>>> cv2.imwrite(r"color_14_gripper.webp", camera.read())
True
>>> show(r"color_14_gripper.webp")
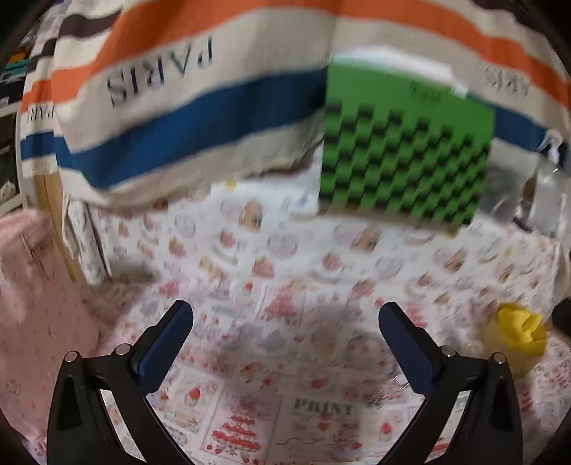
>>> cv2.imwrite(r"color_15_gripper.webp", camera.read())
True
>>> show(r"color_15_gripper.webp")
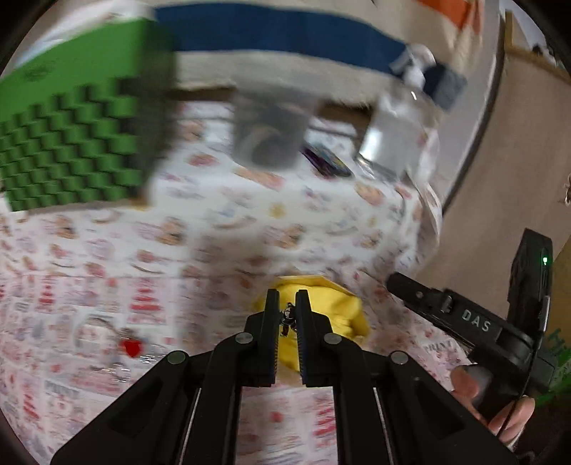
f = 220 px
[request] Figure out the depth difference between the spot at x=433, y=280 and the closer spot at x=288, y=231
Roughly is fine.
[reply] 0.08 metres
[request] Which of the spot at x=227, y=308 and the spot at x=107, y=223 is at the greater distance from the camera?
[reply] The spot at x=227, y=308
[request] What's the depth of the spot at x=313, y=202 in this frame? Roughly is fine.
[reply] 0.22 metres
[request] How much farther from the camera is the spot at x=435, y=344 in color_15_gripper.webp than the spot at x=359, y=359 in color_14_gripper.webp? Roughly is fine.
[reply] 0.06 metres
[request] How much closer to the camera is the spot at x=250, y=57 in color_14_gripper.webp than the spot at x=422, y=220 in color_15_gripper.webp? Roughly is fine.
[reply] 0.15 metres
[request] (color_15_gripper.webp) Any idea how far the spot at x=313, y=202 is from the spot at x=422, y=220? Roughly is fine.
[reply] 0.22 metres
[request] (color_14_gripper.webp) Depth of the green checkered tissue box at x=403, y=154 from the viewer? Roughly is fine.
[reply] 0.16 metres
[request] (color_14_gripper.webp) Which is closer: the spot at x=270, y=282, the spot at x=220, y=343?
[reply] The spot at x=220, y=343
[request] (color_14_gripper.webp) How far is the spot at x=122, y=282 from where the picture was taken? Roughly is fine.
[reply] 0.32 metres
